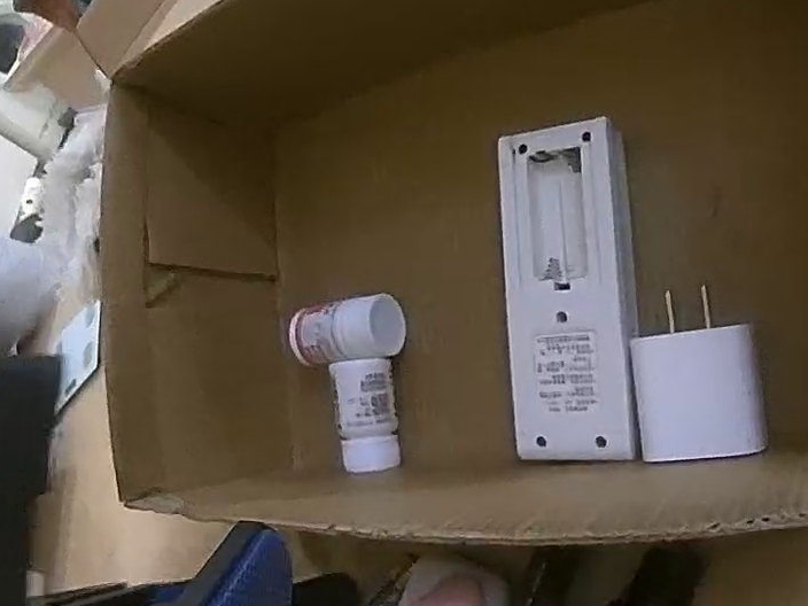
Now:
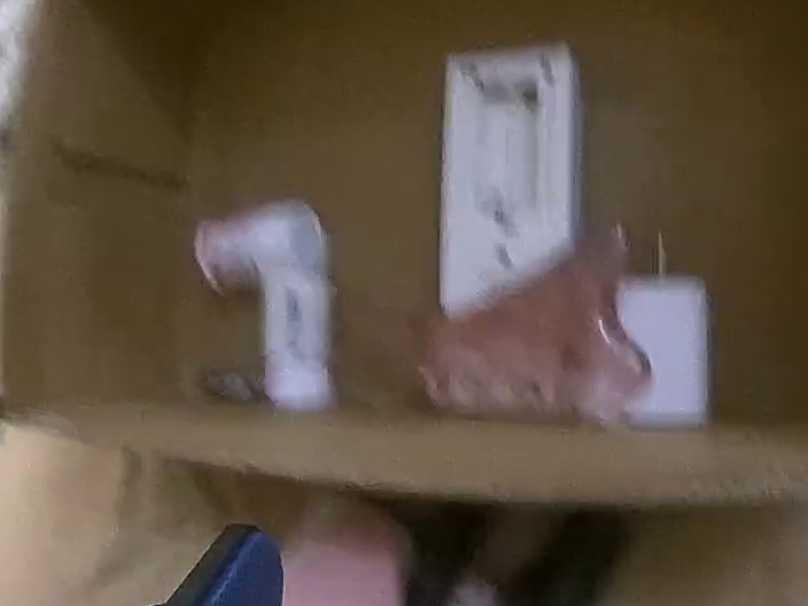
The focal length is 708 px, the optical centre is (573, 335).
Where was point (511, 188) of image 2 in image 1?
[563, 251]
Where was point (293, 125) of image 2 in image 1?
[363, 214]
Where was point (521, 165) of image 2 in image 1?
[571, 229]
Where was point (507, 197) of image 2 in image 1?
[561, 260]
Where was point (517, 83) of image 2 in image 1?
[561, 152]
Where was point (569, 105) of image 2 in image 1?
[610, 165]
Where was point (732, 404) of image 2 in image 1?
[786, 435]
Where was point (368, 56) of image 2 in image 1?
[423, 142]
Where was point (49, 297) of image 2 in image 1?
[155, 394]
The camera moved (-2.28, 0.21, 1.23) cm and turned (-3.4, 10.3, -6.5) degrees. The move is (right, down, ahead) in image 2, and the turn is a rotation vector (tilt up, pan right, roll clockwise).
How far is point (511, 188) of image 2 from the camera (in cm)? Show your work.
Match in image 1: (563, 251)
Lens distortion: small
Corrected for the turn = (563, 251) rotated by (3.4, -10.3, 6.5) degrees = (446, 198)
Shift in x = 446 - 511 = -65 px
Pixels from centre = 446 - 573 = -127 px
Depth = (focal length * move right - pixels from centre * move ahead) / shift = (708 * (-2.28) - (-127) * 1.23) / (-65) = (-1614.24 - (-156.21)) / (-65) = -1458.03 / (-65) = 22.4 cm
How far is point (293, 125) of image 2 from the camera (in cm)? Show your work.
Match in image 1: (363, 214)
Lens distortion: too large to triangulate
Estimated depth ≈ 26.7 cm
